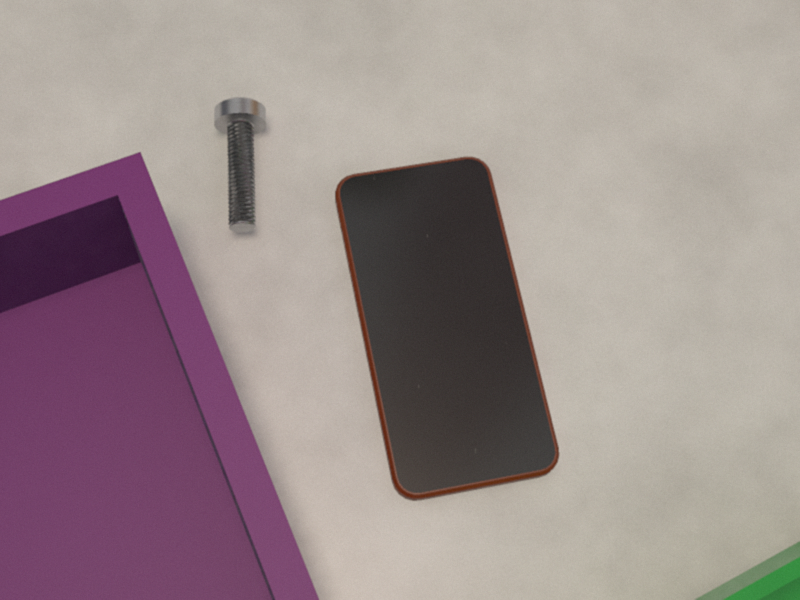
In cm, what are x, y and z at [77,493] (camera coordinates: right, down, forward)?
(-12.9, 7.8, 50.5)

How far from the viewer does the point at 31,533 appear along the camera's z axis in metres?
0.50

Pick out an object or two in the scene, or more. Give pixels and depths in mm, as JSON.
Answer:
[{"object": "bolt", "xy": [241, 156], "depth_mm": 542}]

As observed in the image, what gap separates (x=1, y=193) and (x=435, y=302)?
0.637 ft

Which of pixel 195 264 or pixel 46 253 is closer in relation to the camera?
pixel 46 253

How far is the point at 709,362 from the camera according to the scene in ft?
1.79

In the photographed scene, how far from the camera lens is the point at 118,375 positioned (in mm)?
521

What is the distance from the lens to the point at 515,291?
0.54 metres

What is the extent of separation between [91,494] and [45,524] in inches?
0.83

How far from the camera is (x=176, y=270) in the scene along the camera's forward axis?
0.46m

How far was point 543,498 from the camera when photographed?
20.51 inches

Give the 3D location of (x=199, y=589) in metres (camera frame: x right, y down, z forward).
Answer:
(-0.079, 0.114, 0.496)

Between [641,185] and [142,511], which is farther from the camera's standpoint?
[641,185]

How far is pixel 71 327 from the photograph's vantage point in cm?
52.7

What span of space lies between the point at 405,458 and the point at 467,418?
31 millimetres

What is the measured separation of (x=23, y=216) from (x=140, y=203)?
0.140 feet

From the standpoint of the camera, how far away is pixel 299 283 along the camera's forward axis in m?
0.54
